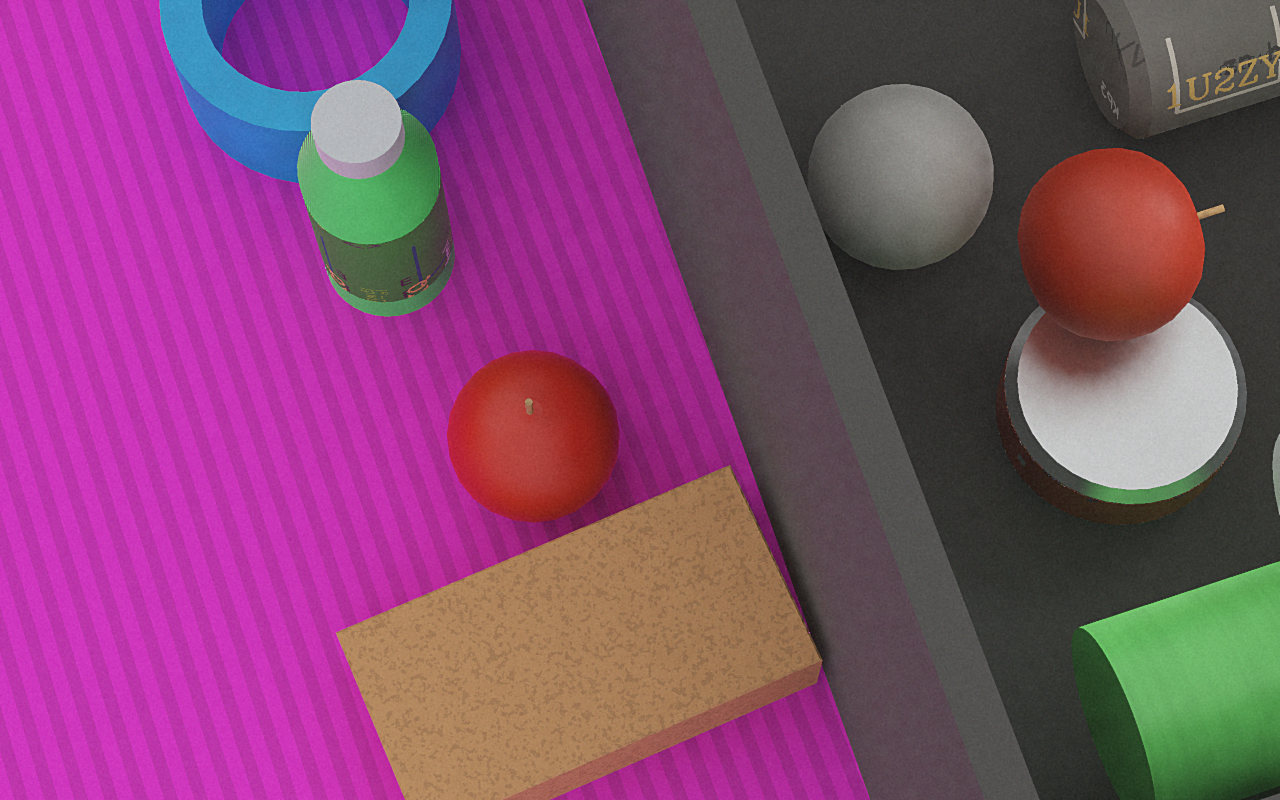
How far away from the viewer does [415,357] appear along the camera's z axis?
998 mm

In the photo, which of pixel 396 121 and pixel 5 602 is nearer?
pixel 396 121

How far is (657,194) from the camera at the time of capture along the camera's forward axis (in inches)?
39.49

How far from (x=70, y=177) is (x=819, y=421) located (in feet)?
1.178

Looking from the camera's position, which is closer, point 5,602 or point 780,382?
point 780,382

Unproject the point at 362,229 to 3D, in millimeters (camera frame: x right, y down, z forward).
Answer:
(-94, -58, 924)

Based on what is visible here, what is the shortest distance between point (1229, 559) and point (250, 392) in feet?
1.175

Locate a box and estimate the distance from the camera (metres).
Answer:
(584, 651), 0.925 metres

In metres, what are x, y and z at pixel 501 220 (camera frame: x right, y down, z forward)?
(-0.052, -0.067, 1.015)

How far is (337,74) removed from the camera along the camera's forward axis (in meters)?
1.035

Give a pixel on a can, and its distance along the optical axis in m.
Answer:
[1121,415], 0.949 m

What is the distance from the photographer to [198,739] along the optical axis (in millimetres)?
953

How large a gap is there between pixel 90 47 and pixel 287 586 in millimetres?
228

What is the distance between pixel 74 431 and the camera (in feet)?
3.248

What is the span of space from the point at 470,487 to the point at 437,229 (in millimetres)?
92

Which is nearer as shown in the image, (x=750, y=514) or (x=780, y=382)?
(x=780, y=382)

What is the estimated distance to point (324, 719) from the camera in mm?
955

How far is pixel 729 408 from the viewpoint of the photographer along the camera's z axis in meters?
0.991

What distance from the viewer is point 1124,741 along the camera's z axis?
2.848 ft
